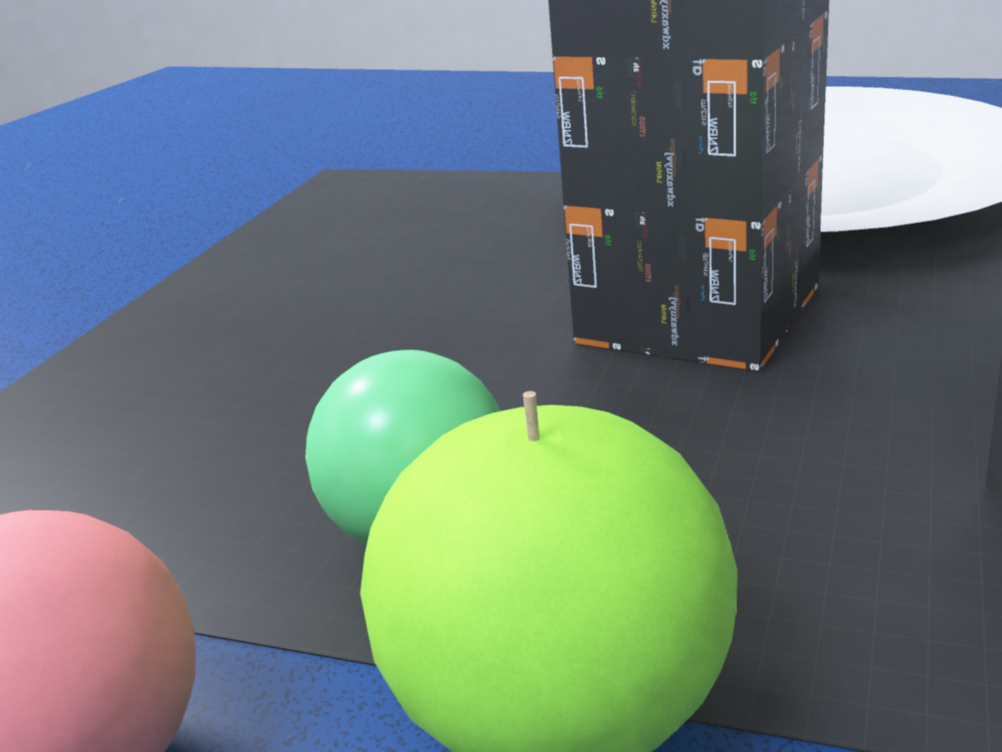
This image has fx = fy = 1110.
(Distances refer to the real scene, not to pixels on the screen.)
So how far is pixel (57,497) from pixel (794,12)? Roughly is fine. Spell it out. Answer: Twenty-nine centimetres.
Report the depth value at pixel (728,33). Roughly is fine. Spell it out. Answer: Thirty-four centimetres.
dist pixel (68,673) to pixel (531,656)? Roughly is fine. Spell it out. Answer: Nine centimetres.
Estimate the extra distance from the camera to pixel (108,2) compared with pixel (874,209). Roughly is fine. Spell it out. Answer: Three hundred fifty-one centimetres.
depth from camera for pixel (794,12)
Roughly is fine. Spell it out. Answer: Thirty-six centimetres.
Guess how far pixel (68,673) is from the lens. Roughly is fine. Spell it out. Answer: Twenty-one centimetres.
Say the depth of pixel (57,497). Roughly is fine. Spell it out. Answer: Thirty-six centimetres.
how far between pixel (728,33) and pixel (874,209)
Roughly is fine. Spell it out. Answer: Twenty centimetres.
